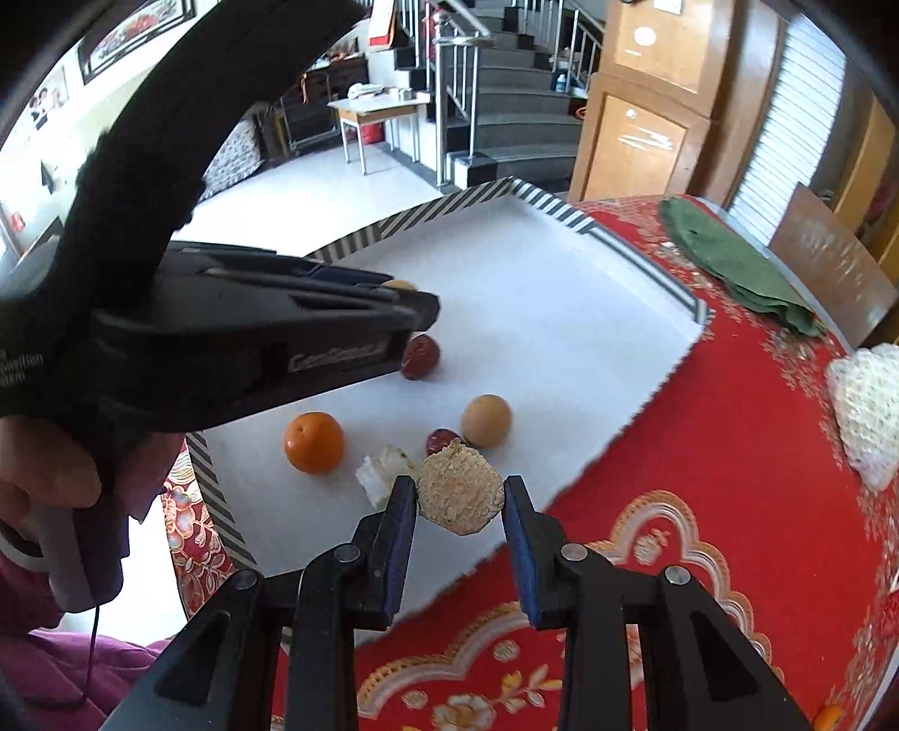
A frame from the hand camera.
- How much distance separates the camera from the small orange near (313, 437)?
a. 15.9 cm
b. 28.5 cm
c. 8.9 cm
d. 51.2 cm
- a
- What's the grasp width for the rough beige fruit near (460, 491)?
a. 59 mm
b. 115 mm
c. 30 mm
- c
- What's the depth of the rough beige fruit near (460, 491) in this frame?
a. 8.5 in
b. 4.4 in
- b
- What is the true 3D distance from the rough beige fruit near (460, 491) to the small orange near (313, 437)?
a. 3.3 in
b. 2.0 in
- a
